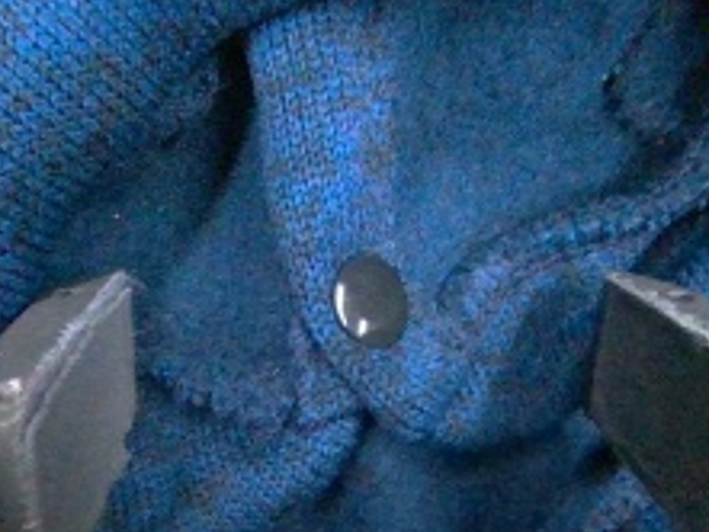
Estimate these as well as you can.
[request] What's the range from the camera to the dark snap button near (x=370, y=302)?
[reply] 10.5 cm
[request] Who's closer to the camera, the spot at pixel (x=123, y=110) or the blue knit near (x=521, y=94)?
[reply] the spot at pixel (x=123, y=110)
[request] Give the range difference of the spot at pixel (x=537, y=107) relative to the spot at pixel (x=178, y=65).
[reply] 2.2 cm
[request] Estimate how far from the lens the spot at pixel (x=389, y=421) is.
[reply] 10.6 cm
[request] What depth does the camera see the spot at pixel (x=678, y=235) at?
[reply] 11.1 cm
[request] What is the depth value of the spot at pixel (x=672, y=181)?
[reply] 11.5 cm
